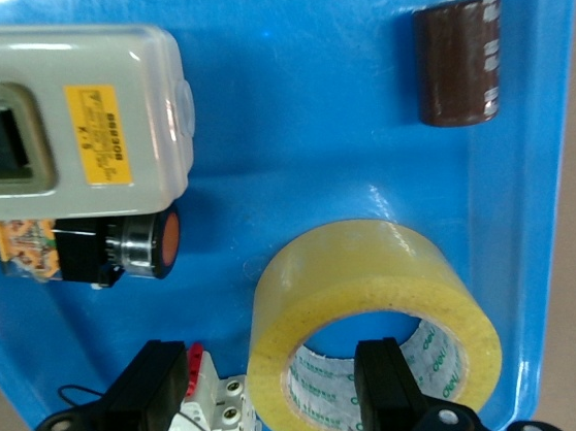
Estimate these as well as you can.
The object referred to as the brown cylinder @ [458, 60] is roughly 43 mm long.
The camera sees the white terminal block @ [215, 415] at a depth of 214 mm.
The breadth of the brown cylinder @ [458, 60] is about 28 mm.
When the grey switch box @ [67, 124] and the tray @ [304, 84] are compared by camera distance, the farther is the tray.
